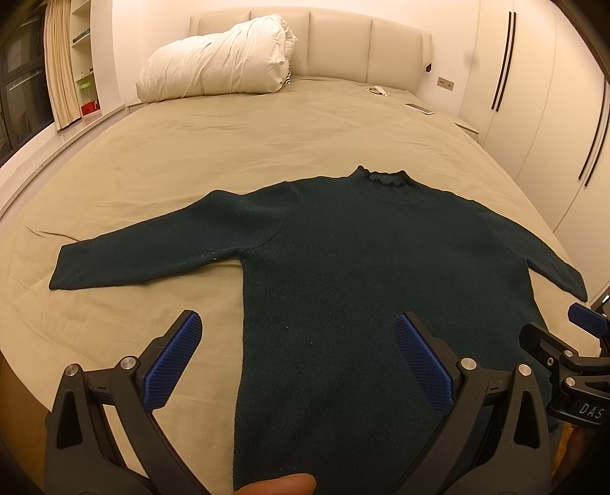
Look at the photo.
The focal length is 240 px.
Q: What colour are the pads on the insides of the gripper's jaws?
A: The pads on the jaws are blue.
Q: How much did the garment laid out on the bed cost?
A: I can't tell its price from the photo.
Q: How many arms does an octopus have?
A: An octopus has eight arms.
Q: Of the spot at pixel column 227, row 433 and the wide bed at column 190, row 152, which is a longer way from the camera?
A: The wide bed at column 190, row 152.
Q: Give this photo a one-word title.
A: Laundry
